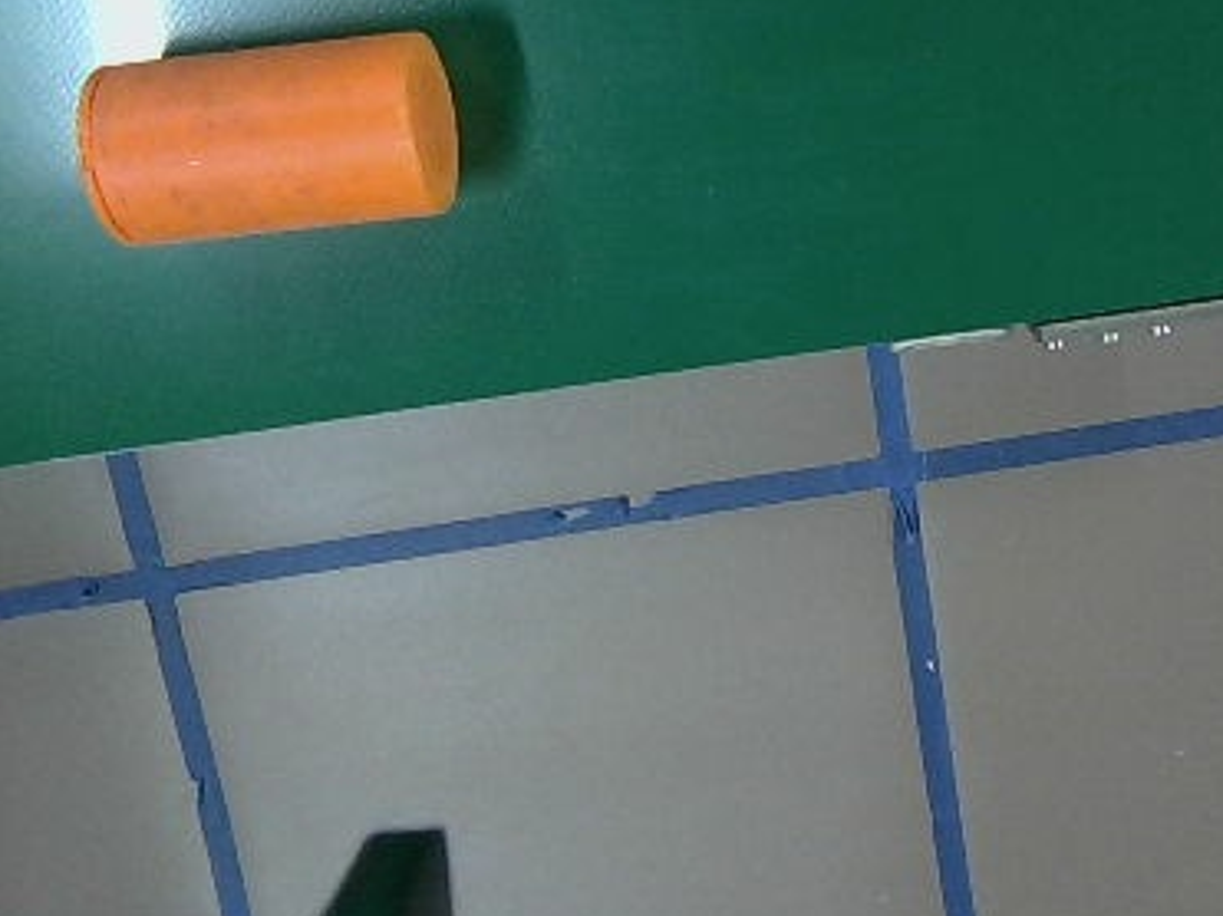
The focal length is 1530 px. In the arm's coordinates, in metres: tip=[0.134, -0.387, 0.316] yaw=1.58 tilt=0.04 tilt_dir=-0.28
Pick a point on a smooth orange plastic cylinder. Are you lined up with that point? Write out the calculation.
Smooth orange plastic cylinder: pixel (331, 130)
Where the gripper would land: (846, 337)
Gap right in the image ≈ -0.124 m
Gap up in the image ≈ 0.070 m
Image right, in the arm's axes = (cos(yaw), sin(yaw)) = (cos(1.58), sin(1.58)) = (-0.009, 1.000)
Image up, in the arm's axes = (-sin(yaw), cos(yaw)) = (-1.000, -0.009)
Move = gap right × image right + gap up × image up = -0.124 × (-0.009, 1.000) + 0.070 × (-1.000, -0.009) = (-0.069, -0.125) m
Goal = tip + move = (0.134, -0.387) + (-0.069, -0.125) = (0.065, -0.512) m
Distance to move = √((-0.069)² + (-0.125)²) = 0.143 m
Lined up (within 0.02 m)? 0.143 ≥ 0.02, so no
